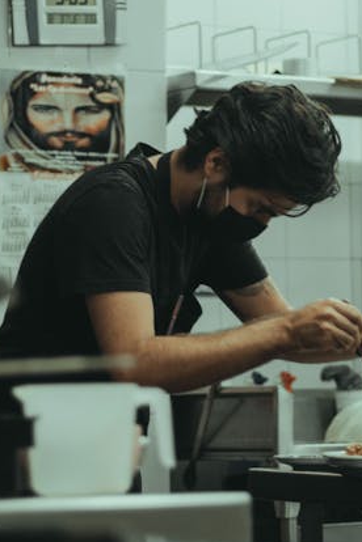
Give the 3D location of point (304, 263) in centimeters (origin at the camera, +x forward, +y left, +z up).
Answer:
(518, -43, 3)

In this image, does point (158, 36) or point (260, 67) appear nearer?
point (158, 36)

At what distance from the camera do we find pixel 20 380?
2.44 metres

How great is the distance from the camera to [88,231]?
95.4 inches

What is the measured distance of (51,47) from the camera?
12.8 feet

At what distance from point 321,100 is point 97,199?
7.36 ft

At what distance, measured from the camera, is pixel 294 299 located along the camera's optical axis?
5134 millimetres

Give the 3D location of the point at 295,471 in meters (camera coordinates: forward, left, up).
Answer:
(2.85, -0.22, -0.38)

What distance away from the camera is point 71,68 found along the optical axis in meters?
3.92

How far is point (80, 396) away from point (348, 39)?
3.83 meters

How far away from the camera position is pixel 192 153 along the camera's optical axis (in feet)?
8.56

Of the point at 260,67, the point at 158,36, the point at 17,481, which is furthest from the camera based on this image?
the point at 260,67

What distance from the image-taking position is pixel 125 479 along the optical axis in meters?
1.70

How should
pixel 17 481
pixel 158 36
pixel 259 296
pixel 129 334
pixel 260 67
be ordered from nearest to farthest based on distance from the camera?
pixel 17 481, pixel 129 334, pixel 259 296, pixel 158 36, pixel 260 67

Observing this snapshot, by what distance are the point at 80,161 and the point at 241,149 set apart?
139 cm

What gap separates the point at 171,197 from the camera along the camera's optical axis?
2627mm

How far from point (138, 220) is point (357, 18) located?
10.0ft

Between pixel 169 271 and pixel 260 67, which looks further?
pixel 260 67

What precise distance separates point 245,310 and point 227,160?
17.2 inches

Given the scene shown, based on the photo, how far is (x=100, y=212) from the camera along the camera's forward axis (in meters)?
2.45

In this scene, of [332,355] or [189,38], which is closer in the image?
[332,355]

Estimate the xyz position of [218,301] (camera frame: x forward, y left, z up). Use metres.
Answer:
(4.96, -0.12, -0.10)

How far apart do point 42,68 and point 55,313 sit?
156 cm
